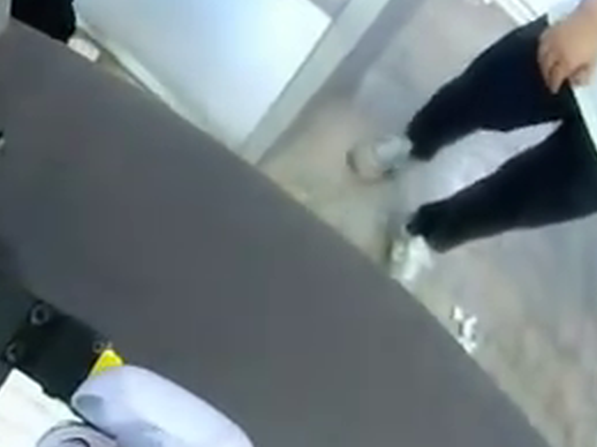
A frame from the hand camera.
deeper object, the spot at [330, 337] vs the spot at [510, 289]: the spot at [510, 289]
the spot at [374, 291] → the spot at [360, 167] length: 1.007 meters
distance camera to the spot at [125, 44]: 1.195 meters
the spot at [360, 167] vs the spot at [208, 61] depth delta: 0.286 meters
